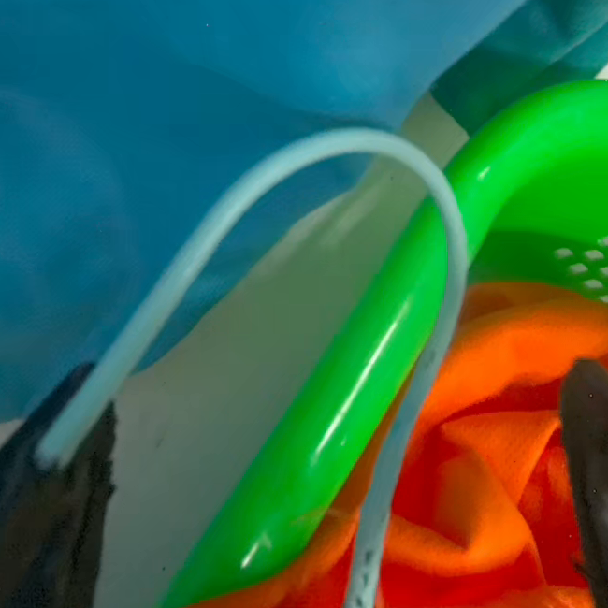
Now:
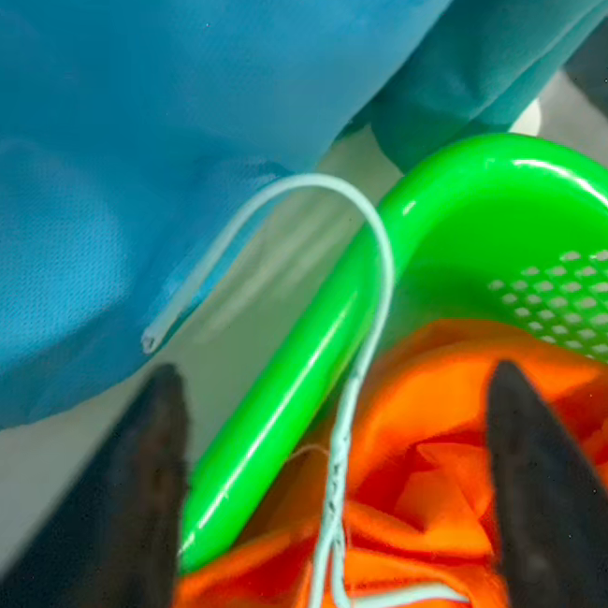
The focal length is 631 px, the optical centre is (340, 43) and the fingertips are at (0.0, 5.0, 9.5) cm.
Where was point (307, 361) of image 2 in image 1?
[368, 360]
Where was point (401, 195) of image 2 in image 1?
[473, 156]
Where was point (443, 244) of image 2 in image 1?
[515, 210]
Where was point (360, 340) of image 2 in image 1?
[429, 336]
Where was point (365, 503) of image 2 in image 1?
[401, 516]
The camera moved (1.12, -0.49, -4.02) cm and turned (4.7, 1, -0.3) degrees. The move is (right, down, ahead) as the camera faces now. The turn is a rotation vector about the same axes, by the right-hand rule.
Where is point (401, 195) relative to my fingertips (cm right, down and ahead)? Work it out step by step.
Match in image 1: (473, 156)
Lens distortion: small
With the camera's turn undone = (473, 156) rotated by (-4.7, -1, 0.3) degrees = (463, 211)
Parallax in x = 463 - 401 = 62 px
Pixels from centre = 463 - 340 = 123 px
Depth = (focal length * move right - pixels from centre * move ahead) / parallax = (631 * 1.12 - 123 * (-4.02)) / 62 = (706.72 - (-494.46)) / 62 = 1201.18 / 62 = 19.4 cm
Right of the camera ≈ 1.9 cm
Down from the camera ≈ 4.4 cm
From the fingertips = (right, down, depth) - fingertips = (1.9, 4.4, 19.4) - (0.0, 5.0, 9.5) = (1.9, -0.6, 9.9) cm
Is that point where the fingertips would close? no
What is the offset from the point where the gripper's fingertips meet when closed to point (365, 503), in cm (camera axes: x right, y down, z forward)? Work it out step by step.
Match in image 1: (401, 516)
Lens distortion: small
With the camera's turn undone = (401, 516) rotated by (-4.7, -1, 0.3) degrees = (391, 602)
Parallax in y = 602 - 503 = 99 px
Pixels from centre = 602 - 43 = 559 px
Depth = (focal length * move down - pixels from centre * move ahead) / parallax = (631 * (-0.49) - 559 * (-4.02)) / 99 = (-309.19 - (-2247.18)) / 99 = 1937.99 / 99 = 19.6 cm
Right of the camera ≈ 0.8 cm
Down from the camera ≈ 13.4 cm
From the fingertips = (right, down, depth) - fingertips = (0.8, 13.4, 19.6) - (0.0, 5.0, 9.5) = (0.8, 8.4, 10.1) cm
Is that point where the fingertips would close? no
